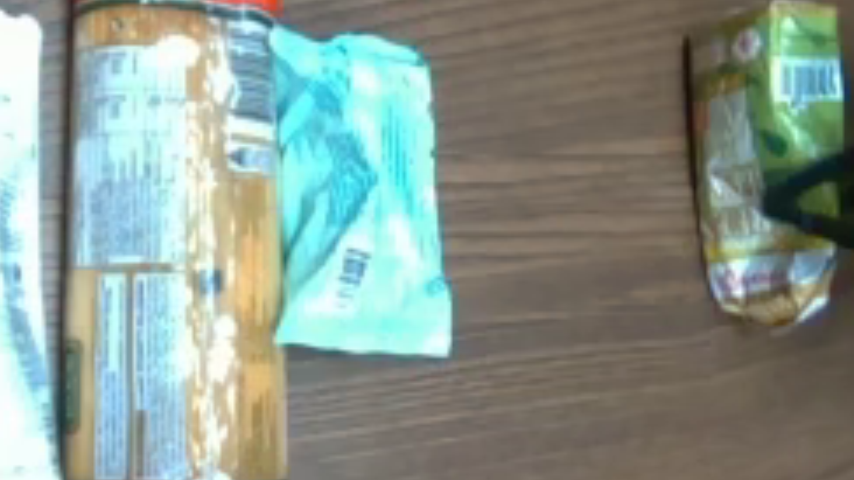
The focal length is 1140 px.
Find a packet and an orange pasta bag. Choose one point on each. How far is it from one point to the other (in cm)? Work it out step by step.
Packet: at (369, 285), depth ~ 43.9 cm
Orange pasta bag: at (173, 359), depth ~ 40.6 cm
Gap across the image ~ 7.7 cm
Depth gap = 43.9 - 40.6 = 3.3 cm
Total distance = sqrt(gap across the image**2 + depth gap**2) = sqrt(7.7**2 + 3.3**2) = 8.4 cm
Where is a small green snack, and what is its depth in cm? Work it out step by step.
Location: (764, 54)
Edge pixels: (766, 5), (766, 327)
Span in the image = 327 - 5 = 322 px
True span ~ 14.3 cm
Distance from the camera = focal length * true span / span in the image = 1140 * 14.3 / 322 = 50.6 cm
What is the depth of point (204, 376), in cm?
40.9
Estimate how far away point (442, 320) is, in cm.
46.0
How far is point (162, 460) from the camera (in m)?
0.402
